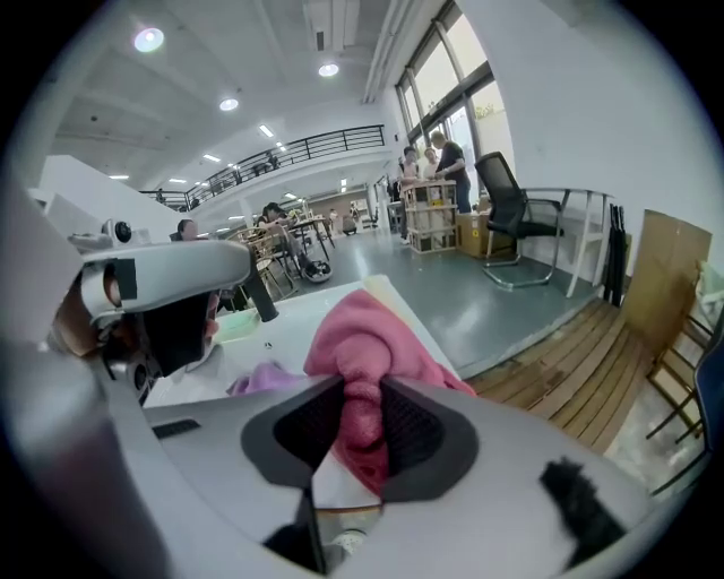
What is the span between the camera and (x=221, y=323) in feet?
1.200

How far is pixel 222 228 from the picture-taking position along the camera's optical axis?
4843mm

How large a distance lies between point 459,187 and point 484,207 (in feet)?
1.367

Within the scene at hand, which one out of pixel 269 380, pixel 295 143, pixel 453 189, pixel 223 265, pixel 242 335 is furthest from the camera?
pixel 295 143

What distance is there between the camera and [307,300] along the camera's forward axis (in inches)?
15.94

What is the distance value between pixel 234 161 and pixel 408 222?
650.4 cm

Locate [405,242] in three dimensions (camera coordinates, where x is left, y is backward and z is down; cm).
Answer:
(-69.9, -288.4, -85.8)

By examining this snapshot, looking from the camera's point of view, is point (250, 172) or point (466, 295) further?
point (250, 172)

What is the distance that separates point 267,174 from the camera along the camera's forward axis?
4.222 metres

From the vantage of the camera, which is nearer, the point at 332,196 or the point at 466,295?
the point at 466,295

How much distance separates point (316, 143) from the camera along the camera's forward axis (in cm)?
429.3

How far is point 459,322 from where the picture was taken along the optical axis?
0.891 metres

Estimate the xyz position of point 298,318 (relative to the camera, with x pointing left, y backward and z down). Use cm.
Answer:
(14.5, -34.9, 5.8)

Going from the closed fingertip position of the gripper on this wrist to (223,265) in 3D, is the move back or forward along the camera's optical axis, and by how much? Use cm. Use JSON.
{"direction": "back", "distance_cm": 3.0}

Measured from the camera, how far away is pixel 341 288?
42.0 cm

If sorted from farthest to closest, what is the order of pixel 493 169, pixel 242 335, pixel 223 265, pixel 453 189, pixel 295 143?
pixel 295 143 → pixel 453 189 → pixel 493 169 → pixel 242 335 → pixel 223 265

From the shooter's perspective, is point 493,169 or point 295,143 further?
point 295,143

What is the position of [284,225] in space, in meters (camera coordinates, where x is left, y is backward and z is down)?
(1.039, -1.981, -0.843)

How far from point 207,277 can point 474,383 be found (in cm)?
90.2

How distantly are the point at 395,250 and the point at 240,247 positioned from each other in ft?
8.673

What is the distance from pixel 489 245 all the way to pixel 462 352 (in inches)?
57.57

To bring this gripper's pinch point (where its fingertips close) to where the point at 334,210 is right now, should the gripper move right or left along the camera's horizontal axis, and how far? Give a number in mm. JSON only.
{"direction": "left", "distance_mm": 1136}

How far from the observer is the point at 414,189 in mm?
1802

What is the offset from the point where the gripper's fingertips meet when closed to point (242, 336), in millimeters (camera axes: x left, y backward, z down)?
(266, -217, 47)

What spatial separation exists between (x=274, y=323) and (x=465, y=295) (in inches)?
47.26

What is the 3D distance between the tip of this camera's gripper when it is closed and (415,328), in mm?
153

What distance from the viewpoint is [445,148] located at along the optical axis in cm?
157.9
